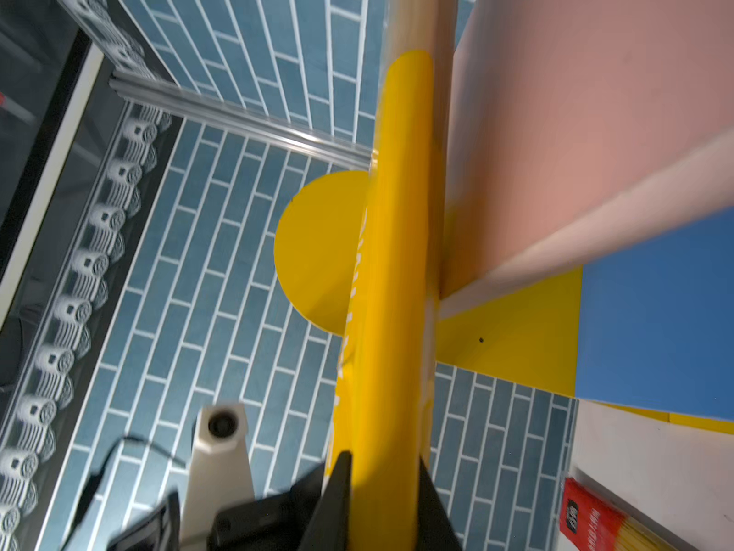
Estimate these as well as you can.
(1) Which one's further back, the surface at x=143, y=447 or the surface at x=69, y=50? Format: JSON
Solution: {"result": "surface at x=69, y=50"}
(2) Would the surface at x=183, y=442 be more than 30 centimetres from the camera in this shot? Format: JSON
Solution: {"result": true}
(3) Please verify whether the lens is less than 10 centimetres from the surface at x=626, y=341. Format: JSON
Solution: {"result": false}
(4) If I'm looking through this camera, how far away is the surface at x=113, y=349? Answer in centimetres. Format: JSON
Solution: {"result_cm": 53.6}
(5) Camera distance of the surface at x=279, y=258? Answer in centimetres. Format: JSON
Solution: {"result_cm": 36.9}
(6) How far is the surface at x=642, y=441 from me, looking through this camera? Answer in centimetres. Format: JSON
Solution: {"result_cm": 41.2}
